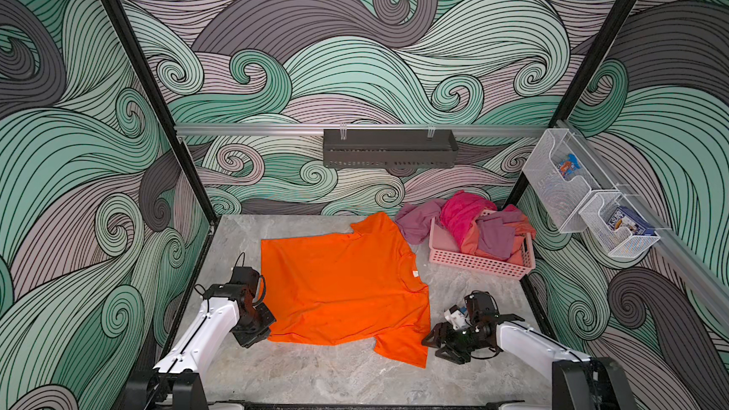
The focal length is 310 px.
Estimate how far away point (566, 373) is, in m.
0.44
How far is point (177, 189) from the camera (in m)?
1.04
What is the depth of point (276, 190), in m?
1.19
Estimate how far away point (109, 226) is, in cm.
73.3
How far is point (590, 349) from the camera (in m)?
0.84
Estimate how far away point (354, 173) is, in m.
1.12
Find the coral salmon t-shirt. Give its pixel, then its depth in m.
(523, 229), 1.087 m
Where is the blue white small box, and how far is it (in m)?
(620, 216), 0.684 m
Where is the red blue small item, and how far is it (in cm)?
(570, 165), 84.1 cm
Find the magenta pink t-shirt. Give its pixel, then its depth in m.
(460, 212), 1.089 m
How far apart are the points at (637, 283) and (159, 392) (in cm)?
98.9
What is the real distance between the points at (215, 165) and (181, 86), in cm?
27.2
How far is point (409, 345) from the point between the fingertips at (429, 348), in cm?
6.0
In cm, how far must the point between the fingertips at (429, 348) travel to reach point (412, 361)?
6.0
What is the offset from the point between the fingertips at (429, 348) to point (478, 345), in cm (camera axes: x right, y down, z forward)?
8.1, -5.5, -13.5
